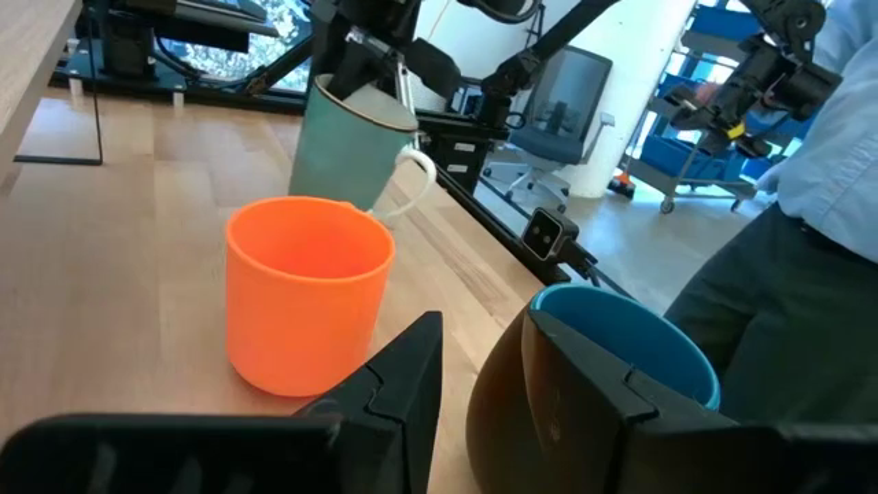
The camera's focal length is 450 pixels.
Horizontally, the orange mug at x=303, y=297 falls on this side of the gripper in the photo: left
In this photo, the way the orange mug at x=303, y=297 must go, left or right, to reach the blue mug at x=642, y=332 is right.
